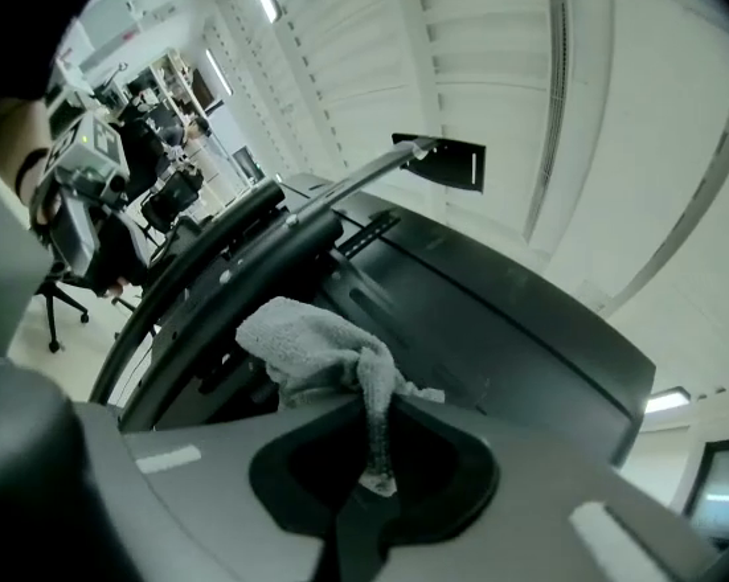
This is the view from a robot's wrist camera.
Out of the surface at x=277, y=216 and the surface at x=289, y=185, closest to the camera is the surface at x=277, y=216.
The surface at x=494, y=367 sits 18.4 centimeters from the camera.
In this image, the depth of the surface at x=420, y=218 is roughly 39.2 centimeters.
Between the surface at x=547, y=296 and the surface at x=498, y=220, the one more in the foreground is the surface at x=547, y=296.
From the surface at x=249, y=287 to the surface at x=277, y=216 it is 21.7 centimeters.
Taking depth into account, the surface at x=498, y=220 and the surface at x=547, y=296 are 164.6 centimeters apart.
